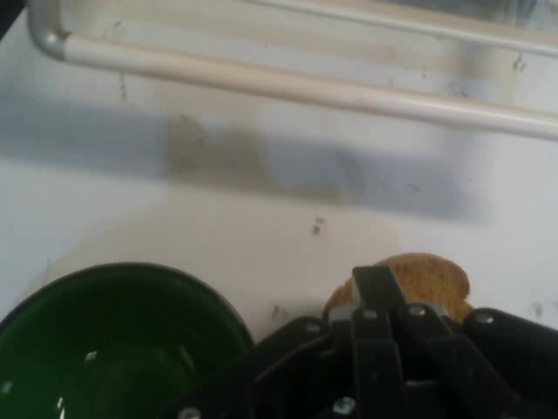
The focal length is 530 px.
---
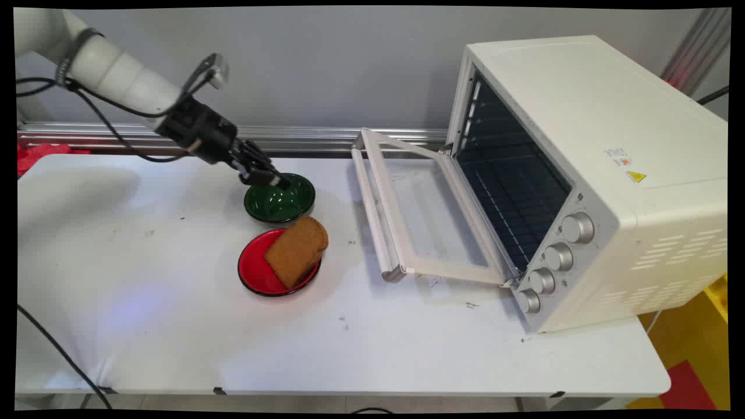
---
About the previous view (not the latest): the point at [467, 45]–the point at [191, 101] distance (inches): 10.5
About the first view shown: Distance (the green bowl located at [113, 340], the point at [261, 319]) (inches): 3.8
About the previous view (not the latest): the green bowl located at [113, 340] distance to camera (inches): 12.8
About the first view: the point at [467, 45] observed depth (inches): 19.7
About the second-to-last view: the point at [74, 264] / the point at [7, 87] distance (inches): 6.2
